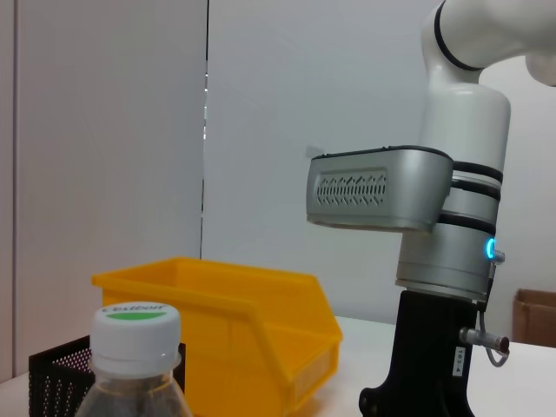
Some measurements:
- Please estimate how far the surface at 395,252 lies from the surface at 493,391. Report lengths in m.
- Somewhere around 0.306 m.
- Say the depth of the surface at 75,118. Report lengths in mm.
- 625 mm from the camera.
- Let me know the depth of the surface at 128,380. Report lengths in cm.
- 18.9 cm.
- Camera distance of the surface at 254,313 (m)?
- Looks like 0.443 m.
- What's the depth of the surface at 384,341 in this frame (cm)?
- Somewhere near 73.4 cm.
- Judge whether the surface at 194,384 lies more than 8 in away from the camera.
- yep
